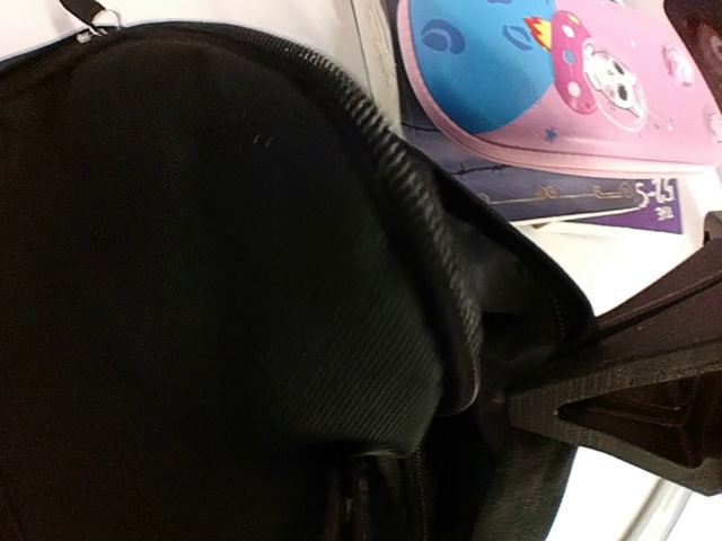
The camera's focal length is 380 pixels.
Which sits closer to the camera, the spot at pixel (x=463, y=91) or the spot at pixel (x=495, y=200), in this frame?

spot at pixel (x=463, y=91)

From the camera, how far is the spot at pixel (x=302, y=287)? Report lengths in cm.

8.5

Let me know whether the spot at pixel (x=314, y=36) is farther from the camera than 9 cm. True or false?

true

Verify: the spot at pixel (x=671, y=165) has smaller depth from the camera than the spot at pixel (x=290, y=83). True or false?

false

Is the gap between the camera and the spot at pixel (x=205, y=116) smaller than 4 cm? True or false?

false

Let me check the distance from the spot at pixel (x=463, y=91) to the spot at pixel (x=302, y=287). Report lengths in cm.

9.1

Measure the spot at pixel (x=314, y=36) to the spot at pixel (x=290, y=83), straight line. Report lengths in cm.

12.0

